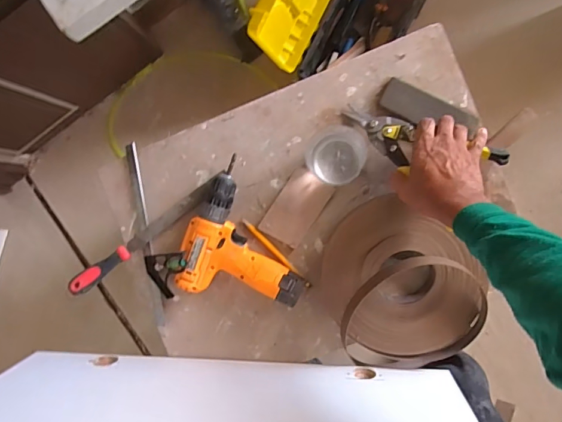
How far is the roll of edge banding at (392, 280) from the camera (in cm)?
65.0
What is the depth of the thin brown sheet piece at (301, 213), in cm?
67.8
